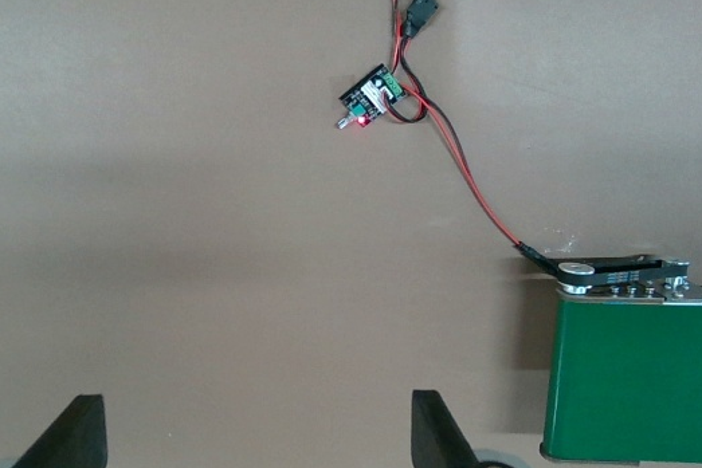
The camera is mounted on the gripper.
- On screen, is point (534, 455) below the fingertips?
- Yes.
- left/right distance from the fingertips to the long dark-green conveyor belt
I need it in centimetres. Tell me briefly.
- Close to 31.0 cm to the right.
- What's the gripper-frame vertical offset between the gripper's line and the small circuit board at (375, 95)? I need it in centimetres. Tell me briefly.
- 13.6 cm up in the tool frame.
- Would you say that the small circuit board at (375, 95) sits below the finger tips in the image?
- No.
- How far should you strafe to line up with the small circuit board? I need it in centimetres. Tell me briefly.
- 8.2 cm to the right, roughly.
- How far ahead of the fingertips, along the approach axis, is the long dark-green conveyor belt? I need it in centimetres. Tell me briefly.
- Something like 27.5 cm.
